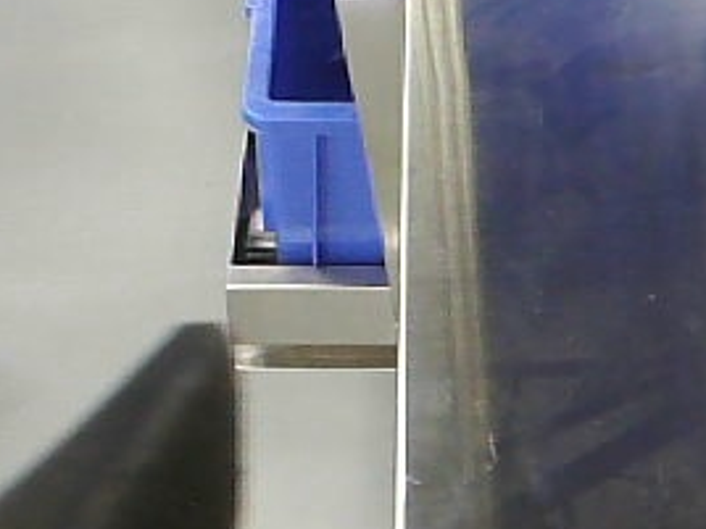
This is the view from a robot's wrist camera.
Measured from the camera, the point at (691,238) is 15.4 inches away.
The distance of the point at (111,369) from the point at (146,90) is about 15.8 inches.
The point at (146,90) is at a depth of 64.7 inches.
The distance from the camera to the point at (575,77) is 17.4 inches.
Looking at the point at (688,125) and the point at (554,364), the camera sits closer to the point at (554,364).
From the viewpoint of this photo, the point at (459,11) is 18.7 inches away.
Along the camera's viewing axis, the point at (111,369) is 55.1 inches out.
